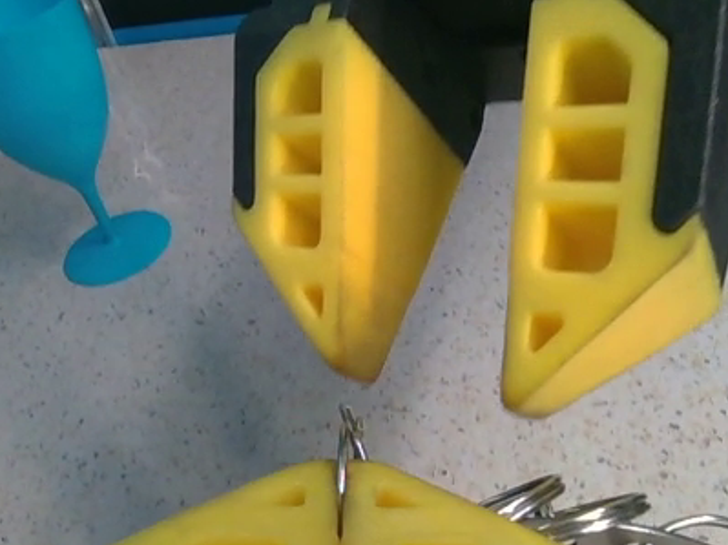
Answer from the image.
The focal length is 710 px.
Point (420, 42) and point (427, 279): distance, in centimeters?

About 24.7 centimeters.

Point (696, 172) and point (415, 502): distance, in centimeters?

About 5.4 centimeters.

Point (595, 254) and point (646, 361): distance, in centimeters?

About 23.4 centimeters.

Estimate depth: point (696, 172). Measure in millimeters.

About 91 millimeters.

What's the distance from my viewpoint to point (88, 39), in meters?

About 0.376 meters.

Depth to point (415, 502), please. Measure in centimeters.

About 8.1 centimeters.

